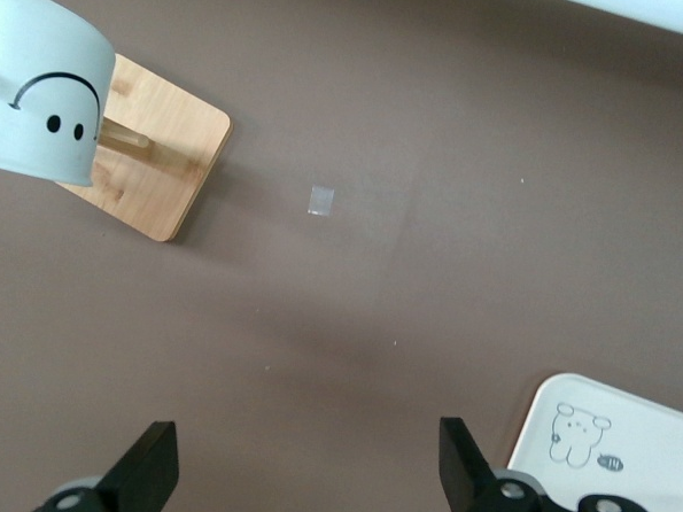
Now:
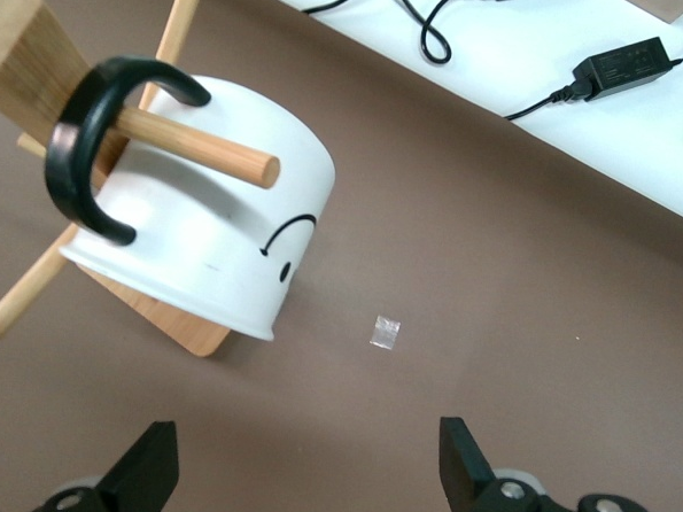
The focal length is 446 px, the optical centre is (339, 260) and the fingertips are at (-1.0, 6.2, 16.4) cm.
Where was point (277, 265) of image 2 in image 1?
[38, 118]
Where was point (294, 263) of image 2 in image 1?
[67, 117]
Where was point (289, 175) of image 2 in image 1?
[16, 36]
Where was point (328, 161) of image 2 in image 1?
[75, 22]
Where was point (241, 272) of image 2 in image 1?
out of view
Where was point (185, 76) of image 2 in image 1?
out of view
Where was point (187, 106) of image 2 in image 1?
out of view
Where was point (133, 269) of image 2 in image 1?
out of view
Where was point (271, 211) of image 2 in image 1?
[9, 71]
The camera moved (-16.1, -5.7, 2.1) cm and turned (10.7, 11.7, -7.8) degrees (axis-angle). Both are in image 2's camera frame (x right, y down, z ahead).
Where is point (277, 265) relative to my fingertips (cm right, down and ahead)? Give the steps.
Match in image 1: (38, 118)
Lens distortion: small
Corrected for the turn = (38, 118) rotated by (-10.7, -11.7, 7.8) degrees = (-74, 139)
Parallax in x = -74 - 277 = -351 px
Pixels from centre = -74 - 339 = -413 px
Depth = (focal length · move right - pixels from centre · move ahead) / parallax = (446 · (-16.1) - (-413) · 2.1) / (-351) = (-7180.6 - (-867.3)) / (-351) = -6313.3 / (-351) = 18.0 cm
Right of the camera = (x - centre x) · depth / focal length = (277 - 339) · 18.0 / 446 = -2.5 cm
Down from the camera = (y - centre y) · depth / focal length = (265 - 260) · 18.0 / 446 = 0.2 cm
Offset = (right, down, depth) - fingertips = (-2.5, 0.2, 18.0) - (-1.0, 6.2, 16.4) = (-1.5, -6.0, 1.6) cm
Between the fingers? no
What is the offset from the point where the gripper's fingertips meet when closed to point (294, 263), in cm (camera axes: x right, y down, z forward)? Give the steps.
Match in image 1: (67, 117)
Lens distortion: small
Corrected for the turn = (67, 117) rotated by (-10.7, -11.7, 7.8) degrees = (-37, 145)
Parallax in x = -37 - 294 = -331 px
Pixels from centre = -37 - 339 = -376 px
Depth = (focal length · move right - pixels from centre · move ahead) / parallax = (446 · (-16.1) - (-376) · 2.1) / (-331) = (-7180.6 - (-789.6)) / (-331) = -6391 / (-331) = 19.3 cm
Right of the camera = (x - centre x) · depth / focal length = (294 - 339) · 19.3 / 446 = -1.9 cm
Down from the camera = (y - centre y) · depth / focal length = (263 - 260) · 19.3 / 446 = 0.1 cm
Offset = (right, down, depth) - fingertips = (-1.9, 0.1, 19.3) - (-1.0, 6.2, 16.4) = (-0.9, -6.1, 2.9) cm
Between the fingers? no
